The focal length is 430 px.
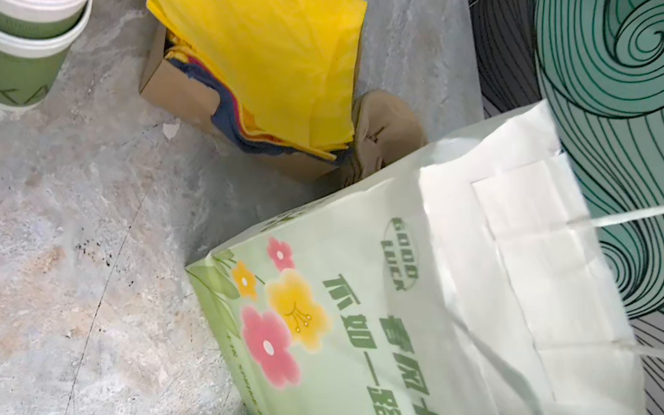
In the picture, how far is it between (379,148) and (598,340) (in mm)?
296

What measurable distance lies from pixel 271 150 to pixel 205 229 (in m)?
0.098

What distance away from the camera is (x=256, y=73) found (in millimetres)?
446

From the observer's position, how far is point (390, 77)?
0.667m

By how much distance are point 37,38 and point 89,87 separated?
0.423ft

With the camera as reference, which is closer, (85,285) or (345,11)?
(85,285)

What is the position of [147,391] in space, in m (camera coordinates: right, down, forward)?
(-0.157, 0.148, 0.328)

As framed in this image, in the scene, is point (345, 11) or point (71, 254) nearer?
point (71, 254)

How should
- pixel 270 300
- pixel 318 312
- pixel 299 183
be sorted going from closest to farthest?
pixel 318 312
pixel 270 300
pixel 299 183

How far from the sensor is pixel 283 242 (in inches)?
10.50

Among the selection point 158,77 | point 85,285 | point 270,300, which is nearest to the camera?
point 270,300

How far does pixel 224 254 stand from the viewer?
319 mm

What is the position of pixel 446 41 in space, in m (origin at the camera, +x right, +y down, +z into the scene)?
(0.163, -0.236, 0.788)

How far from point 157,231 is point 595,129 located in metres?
0.689

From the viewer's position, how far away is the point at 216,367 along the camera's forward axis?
37.8 cm

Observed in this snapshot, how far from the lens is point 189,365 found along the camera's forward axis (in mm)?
360

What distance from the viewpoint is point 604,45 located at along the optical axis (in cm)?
79.3

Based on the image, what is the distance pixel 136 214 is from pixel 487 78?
72.1 centimetres

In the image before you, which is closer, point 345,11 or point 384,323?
point 384,323

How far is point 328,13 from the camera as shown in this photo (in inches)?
20.89

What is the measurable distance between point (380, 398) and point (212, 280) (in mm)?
167

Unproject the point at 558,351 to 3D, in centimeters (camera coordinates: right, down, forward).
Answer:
(13.2, 8.4, 29.3)

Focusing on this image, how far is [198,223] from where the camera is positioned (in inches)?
15.88
